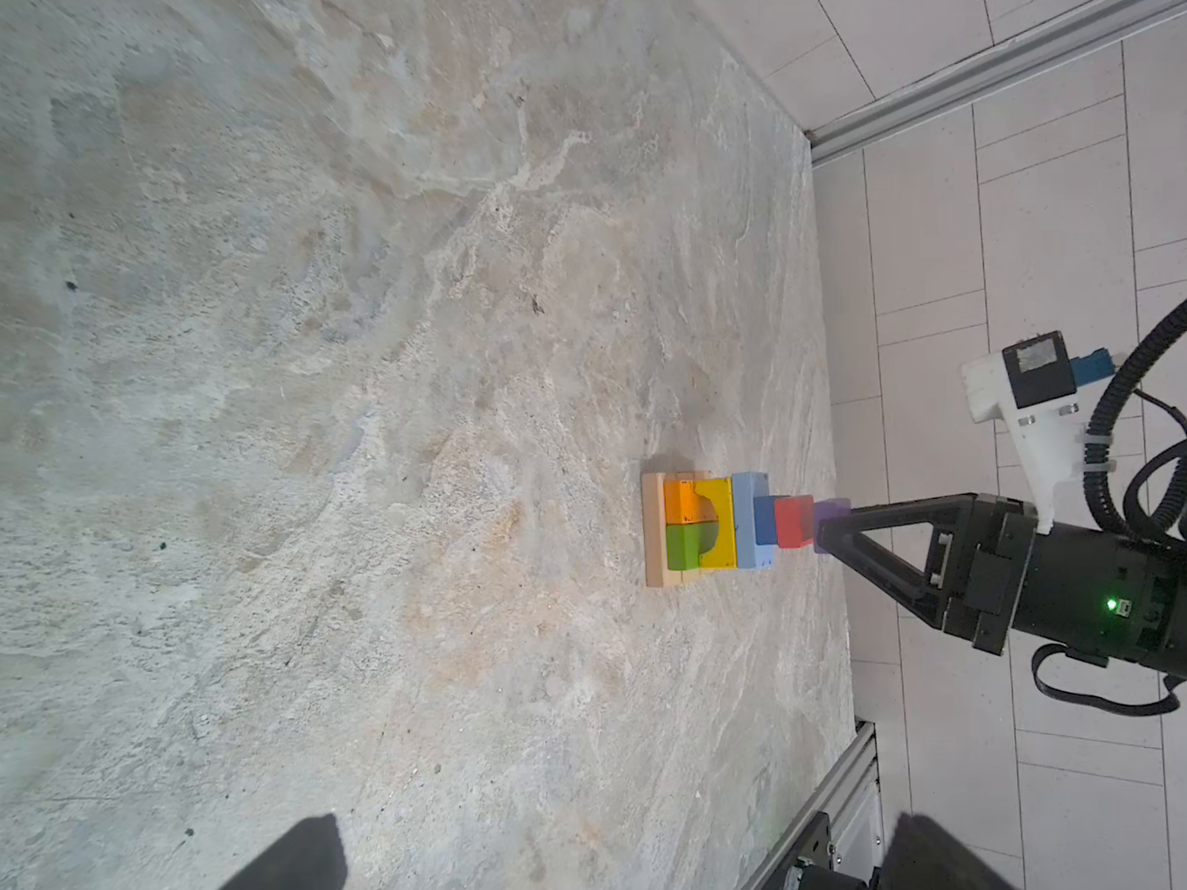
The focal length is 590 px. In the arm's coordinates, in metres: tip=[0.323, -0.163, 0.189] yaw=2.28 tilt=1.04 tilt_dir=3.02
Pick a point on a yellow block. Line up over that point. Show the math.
Yellow block: at (724, 545)
Going straight down, the gripper lands at: (200, 722)
Gap right in the image ≈ 0.284 m
Gap up in the image ≈ 0.075 m
Image right, in the arm's axes = (cos(yaw), sin(yaw)) = (cos(2.28), sin(2.28)) = (-0.651, 0.759)
Image up, in the arm's axes = (-sin(yaw), cos(yaw)) = (-0.759, -0.651)
Move = gap right × image right + gap up × image up = 0.284 × (-0.651, 0.759) + 0.075 × (-0.759, -0.651) = (-0.242, 0.167) m
Goal = tip + move = (0.323, -0.163) + (-0.242, 0.167) = (0.081, 0.004) m
Distance to move = √((-0.242)² + 0.167²) = 0.294 m
Lined up to begin with (within 0.02 m)? 0.294 ≥ 0.02, so no
